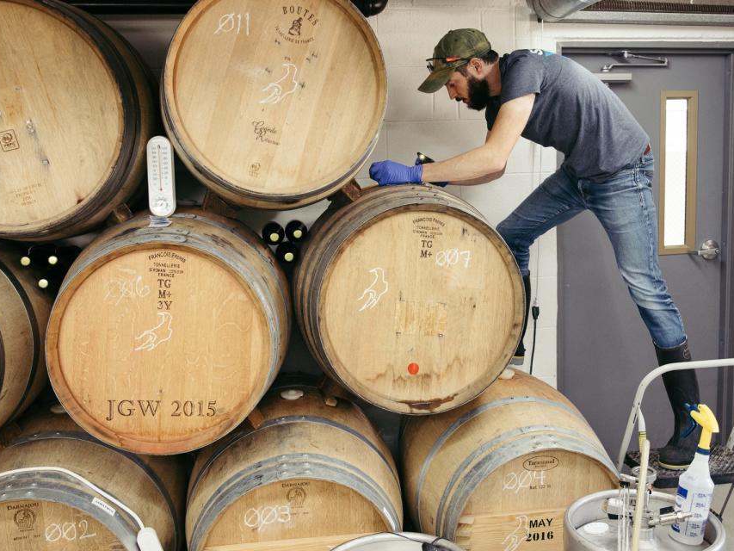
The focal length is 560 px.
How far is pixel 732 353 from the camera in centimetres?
314

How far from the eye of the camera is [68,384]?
5.20 ft

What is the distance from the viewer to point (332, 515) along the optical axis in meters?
1.68

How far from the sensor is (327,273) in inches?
64.5

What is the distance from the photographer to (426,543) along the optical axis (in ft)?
4.73

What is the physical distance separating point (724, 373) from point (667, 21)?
6.34 ft

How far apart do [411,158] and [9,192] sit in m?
1.60

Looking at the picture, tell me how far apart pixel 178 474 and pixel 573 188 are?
1951mm

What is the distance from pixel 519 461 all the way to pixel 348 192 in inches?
41.7

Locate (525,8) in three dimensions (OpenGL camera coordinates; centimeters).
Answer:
(74, 125, -263)

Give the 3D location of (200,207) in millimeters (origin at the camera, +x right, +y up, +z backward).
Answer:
(-604, 249, -2067)

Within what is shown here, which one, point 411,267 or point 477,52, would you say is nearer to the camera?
point 411,267

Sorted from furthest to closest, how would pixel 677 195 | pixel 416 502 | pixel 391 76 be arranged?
1. pixel 677 195
2. pixel 391 76
3. pixel 416 502

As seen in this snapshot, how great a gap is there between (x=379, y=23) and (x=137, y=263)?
5.29 ft

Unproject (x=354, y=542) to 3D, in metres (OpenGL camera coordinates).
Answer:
(-0.03, -0.70, -1.48)

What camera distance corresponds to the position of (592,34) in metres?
2.79

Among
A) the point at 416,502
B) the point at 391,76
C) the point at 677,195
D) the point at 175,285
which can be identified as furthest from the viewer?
the point at 677,195

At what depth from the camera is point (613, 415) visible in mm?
3088

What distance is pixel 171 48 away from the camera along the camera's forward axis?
1.61 m

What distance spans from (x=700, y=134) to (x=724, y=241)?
61cm

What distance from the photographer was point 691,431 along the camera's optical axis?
2.23 meters

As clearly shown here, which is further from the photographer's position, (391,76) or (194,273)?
(391,76)

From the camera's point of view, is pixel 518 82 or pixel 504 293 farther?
pixel 518 82
